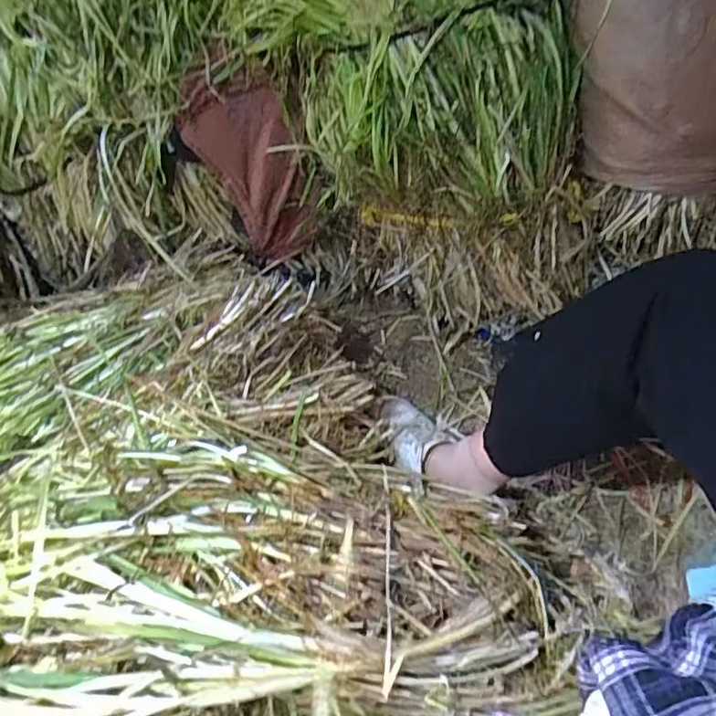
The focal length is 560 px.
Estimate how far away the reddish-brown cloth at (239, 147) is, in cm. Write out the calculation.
Edge pixels: (197, 69), (310, 241)
Real size: about 32.7 cm
Size in pixels = sqrt((310 - 197)^2 + (241 - 69)^2) = 206 px
Distance = focal length * real size / size in pixels = 560 * 32.7 / 206 = 88.9 cm
